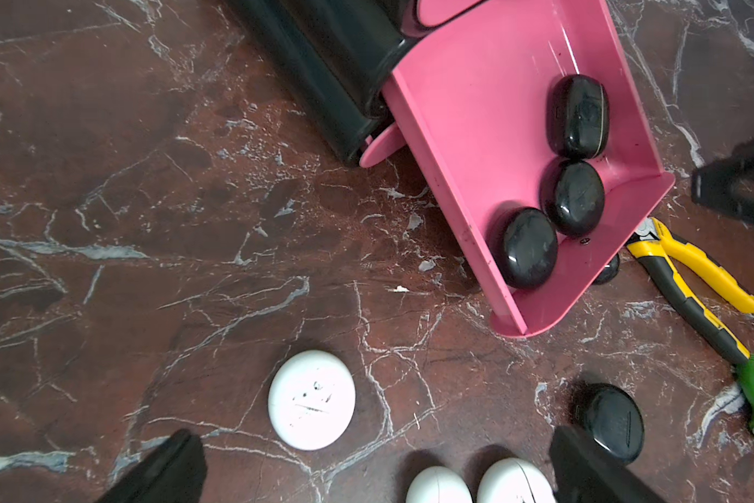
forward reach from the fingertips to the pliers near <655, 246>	20 centimeters
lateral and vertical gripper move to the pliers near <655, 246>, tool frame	23 centimeters right, 6 centimeters down
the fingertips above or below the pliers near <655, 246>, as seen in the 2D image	below
